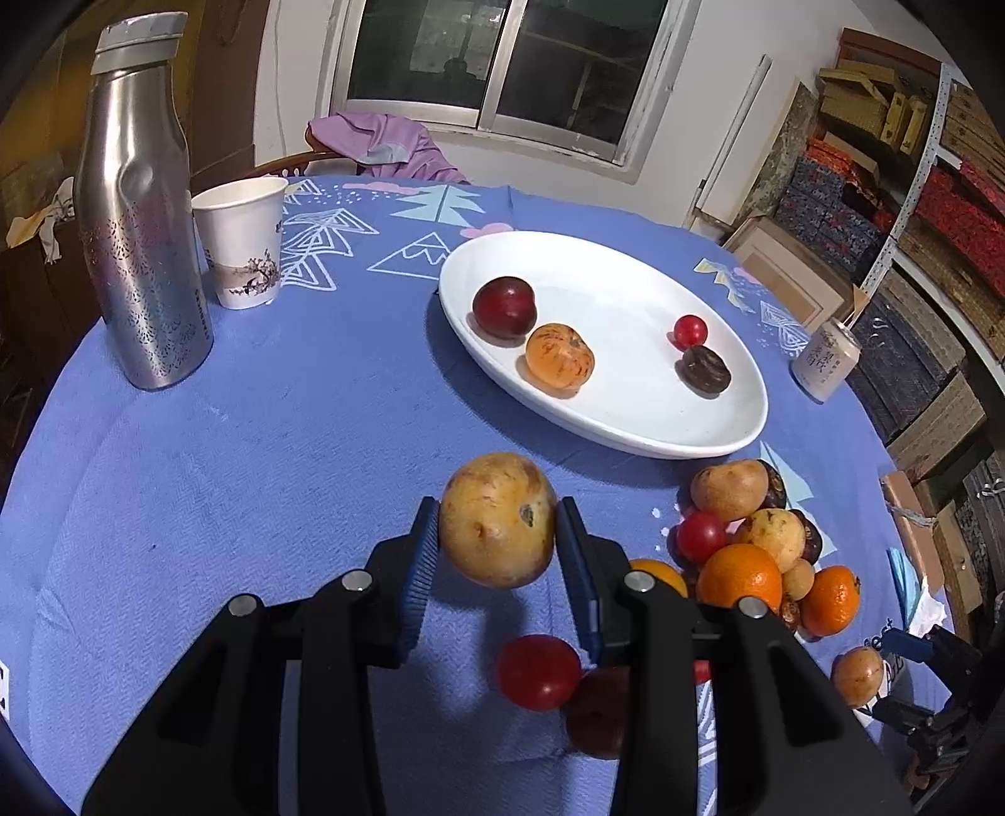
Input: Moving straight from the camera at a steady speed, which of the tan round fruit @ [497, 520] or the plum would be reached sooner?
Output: The tan round fruit
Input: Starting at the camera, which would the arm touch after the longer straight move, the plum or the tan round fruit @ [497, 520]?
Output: The plum
